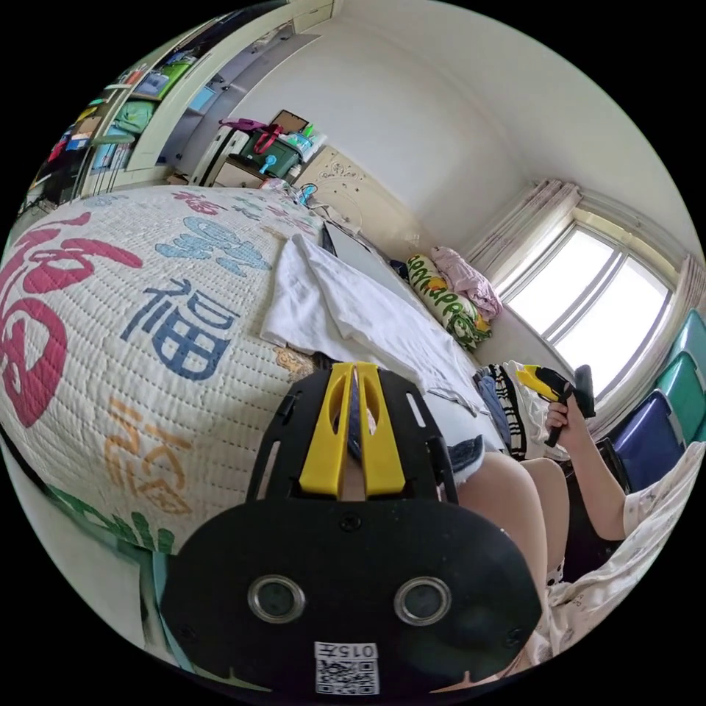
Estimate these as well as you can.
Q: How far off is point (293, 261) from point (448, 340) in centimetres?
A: About 82.5 cm.
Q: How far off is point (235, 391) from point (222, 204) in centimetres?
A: About 69.3 cm.
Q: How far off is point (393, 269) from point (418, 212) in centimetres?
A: About 121.2 cm.
